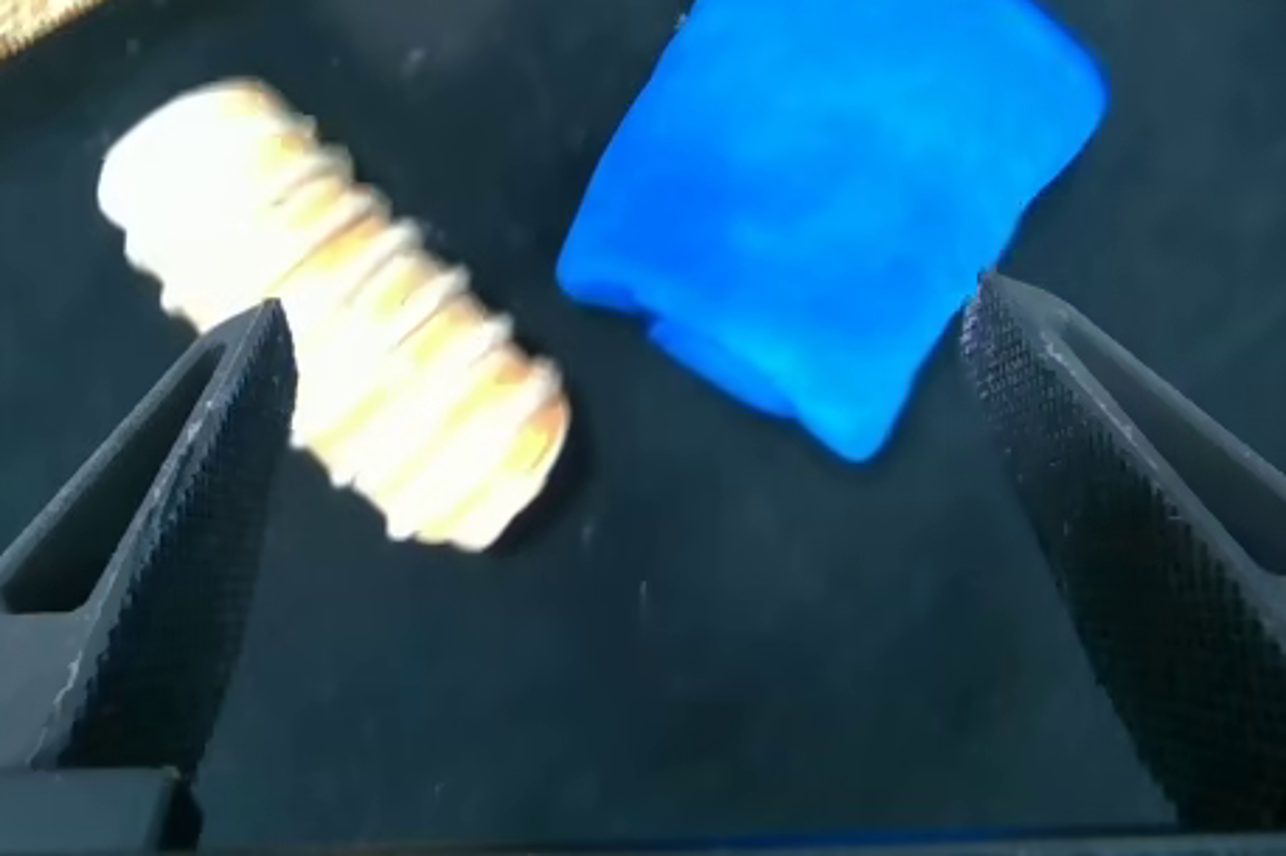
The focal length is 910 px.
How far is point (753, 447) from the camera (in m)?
0.279
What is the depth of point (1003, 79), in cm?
27.0
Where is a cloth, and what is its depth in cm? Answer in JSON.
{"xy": [840, 127], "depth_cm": 26.3}
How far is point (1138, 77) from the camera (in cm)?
31.4
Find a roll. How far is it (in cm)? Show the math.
Pixel: (335, 352)
Endpoints: (144, 121), (527, 504)
Size in pixels = √((527 − 144)² + (504 − 121)²) = 542 px
Physical size ≈ 14.3 cm
Depth = focal length × physical size ÷ size in pixels = 910 × 14.3 ÷ 542 = 24.0 cm
